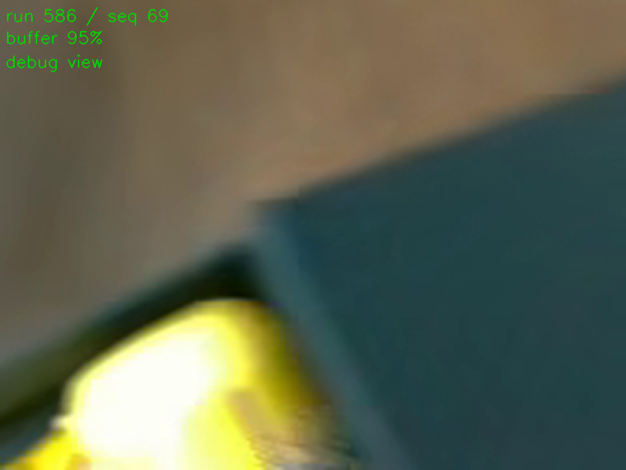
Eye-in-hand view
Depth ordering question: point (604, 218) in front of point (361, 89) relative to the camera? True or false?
True
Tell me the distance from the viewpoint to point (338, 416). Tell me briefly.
It's 251 mm away.
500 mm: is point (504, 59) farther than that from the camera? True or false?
False
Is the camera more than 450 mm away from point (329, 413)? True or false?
False
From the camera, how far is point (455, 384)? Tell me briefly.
It's about 259 mm away.
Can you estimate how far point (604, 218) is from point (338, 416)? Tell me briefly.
Around 102 mm.
